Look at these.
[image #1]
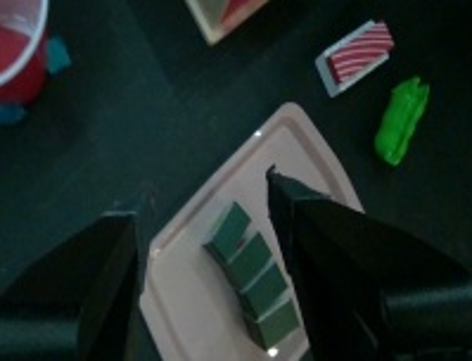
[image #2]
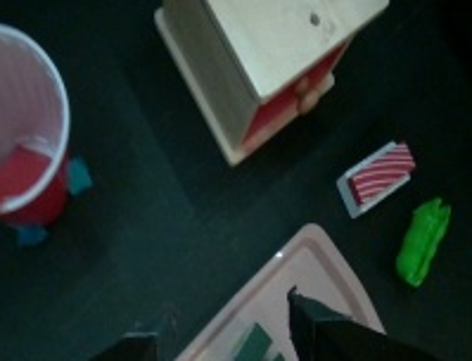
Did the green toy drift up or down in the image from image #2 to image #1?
Up
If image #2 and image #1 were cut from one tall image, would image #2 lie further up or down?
Up
